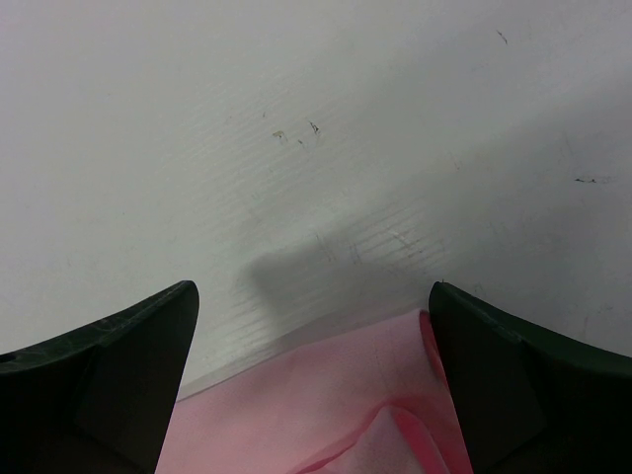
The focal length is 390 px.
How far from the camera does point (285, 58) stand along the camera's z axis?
0.547 ft

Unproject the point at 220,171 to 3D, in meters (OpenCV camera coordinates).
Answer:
(-0.042, -0.029, 0.177)

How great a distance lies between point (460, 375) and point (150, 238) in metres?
0.149

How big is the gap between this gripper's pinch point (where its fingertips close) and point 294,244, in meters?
0.023

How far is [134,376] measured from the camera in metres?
0.100

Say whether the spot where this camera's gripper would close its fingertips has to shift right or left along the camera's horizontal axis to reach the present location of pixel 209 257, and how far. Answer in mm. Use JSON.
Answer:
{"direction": "left", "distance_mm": 45}

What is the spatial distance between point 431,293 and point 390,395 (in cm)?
4.3

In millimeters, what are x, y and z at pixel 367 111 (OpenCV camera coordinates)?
(22, -50, 156)

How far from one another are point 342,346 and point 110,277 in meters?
0.123

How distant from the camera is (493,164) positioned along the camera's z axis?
142mm

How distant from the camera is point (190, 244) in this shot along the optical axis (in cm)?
18.2

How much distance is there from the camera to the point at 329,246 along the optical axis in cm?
16.1

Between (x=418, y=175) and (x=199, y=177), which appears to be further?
(x=199, y=177)

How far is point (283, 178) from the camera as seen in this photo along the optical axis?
0.167 m

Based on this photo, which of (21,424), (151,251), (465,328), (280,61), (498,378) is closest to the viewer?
(21,424)

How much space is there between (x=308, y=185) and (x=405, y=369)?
83 millimetres

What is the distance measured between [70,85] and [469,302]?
22.1 cm

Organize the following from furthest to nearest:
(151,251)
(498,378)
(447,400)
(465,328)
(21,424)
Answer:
1. (151,251)
2. (447,400)
3. (465,328)
4. (498,378)
5. (21,424)

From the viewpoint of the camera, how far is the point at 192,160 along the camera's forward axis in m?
0.181

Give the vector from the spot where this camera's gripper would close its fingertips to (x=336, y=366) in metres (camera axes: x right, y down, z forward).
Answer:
(0.012, 0.035, 0.009)

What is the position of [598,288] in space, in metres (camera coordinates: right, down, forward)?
(0.097, 0.018, 0.131)

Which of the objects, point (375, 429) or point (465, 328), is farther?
point (375, 429)

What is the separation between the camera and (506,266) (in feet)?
0.461

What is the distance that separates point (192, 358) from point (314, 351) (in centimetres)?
6.1

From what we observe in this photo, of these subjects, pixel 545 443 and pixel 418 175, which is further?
pixel 418 175

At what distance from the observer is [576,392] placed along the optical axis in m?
0.064

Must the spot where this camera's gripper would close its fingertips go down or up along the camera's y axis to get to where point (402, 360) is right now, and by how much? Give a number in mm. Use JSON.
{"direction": "down", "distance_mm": 29}
